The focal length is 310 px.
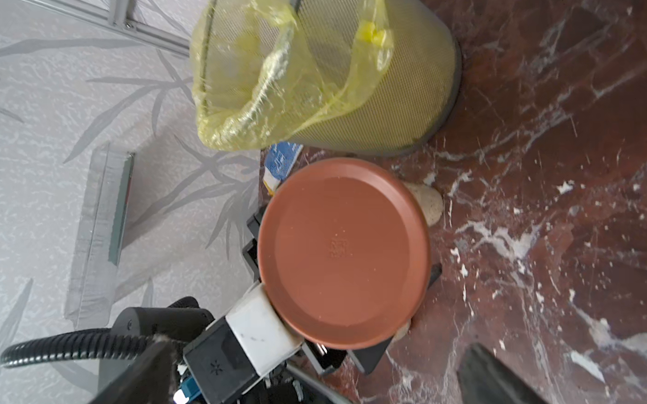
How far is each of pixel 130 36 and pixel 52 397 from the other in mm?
788

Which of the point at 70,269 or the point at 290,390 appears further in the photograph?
the point at 70,269

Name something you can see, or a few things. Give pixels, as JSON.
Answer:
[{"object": "unopened jar", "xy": [427, 204]}]

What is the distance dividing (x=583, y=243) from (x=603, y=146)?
9.0cm

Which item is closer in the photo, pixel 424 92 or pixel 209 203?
pixel 424 92

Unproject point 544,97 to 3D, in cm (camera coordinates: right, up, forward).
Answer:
(24.6, 11.0, 34.7)

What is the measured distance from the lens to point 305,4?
0.24 m

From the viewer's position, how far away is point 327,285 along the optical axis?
5.71 inches

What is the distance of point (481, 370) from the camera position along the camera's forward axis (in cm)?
8.8

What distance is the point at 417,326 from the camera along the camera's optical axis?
1.503 ft

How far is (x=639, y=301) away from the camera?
0.29m

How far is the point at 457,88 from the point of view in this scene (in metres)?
0.42

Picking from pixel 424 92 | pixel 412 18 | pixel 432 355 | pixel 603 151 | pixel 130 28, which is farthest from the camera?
pixel 130 28

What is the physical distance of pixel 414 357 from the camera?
45.9 centimetres

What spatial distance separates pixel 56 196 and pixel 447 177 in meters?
0.80

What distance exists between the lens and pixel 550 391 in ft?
1.10

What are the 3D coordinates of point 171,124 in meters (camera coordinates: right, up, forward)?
(-0.415, 0.197, 0.821)

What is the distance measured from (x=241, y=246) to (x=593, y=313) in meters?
0.80
